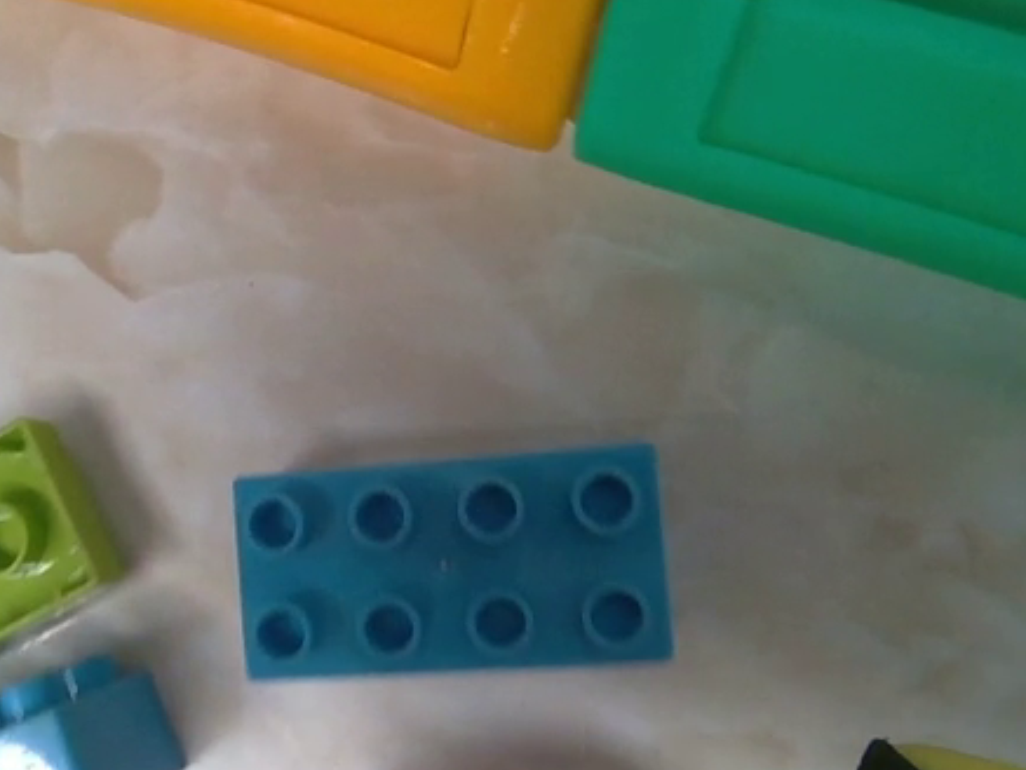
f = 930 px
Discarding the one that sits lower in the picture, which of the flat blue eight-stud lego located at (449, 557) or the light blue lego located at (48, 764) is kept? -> the flat blue eight-stud lego
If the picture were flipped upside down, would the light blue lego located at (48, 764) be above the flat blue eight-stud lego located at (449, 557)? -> yes
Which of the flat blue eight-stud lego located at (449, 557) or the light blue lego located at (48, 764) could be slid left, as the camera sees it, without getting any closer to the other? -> the light blue lego
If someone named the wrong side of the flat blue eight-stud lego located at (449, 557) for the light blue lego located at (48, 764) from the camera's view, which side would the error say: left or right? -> right
